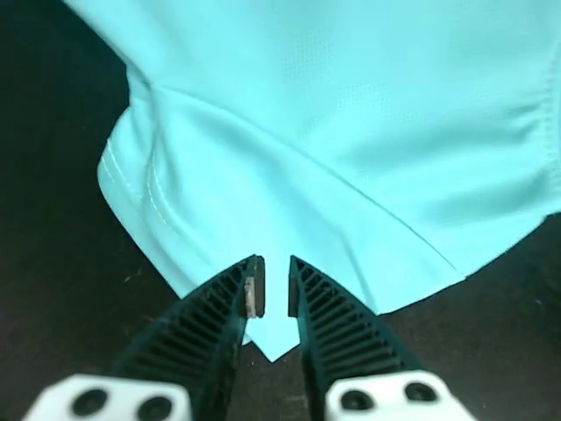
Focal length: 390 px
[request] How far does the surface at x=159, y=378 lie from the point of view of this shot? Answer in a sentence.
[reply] The camera sees the surface at x=159, y=378 at a depth of 8.0 cm.
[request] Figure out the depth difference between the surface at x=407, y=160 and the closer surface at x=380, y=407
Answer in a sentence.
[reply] The range offset of the surface at x=407, y=160 beyond the surface at x=380, y=407 is 9.5 cm.
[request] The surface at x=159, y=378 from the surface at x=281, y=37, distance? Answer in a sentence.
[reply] The distance separating the surface at x=159, y=378 and the surface at x=281, y=37 is roughly 12.4 cm.
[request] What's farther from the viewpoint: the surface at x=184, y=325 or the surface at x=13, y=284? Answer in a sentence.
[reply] Comparing how far the surface at x=184, y=325 and the surface at x=13, y=284 are from the camera, the farther is the surface at x=13, y=284.
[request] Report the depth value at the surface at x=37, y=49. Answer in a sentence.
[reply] The surface at x=37, y=49 appears at a camera distance of 15.4 cm.
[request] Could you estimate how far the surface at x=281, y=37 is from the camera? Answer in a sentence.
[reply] In camera coordinates, the surface at x=281, y=37 has a depth of 15.1 cm.
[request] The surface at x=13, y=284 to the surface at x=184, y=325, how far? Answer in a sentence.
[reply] From the surface at x=13, y=284 to the surface at x=184, y=325 it is 14.1 cm.
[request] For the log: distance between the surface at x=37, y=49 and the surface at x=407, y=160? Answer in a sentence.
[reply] The distance separating the surface at x=37, y=49 and the surface at x=407, y=160 is roughly 15.4 cm.
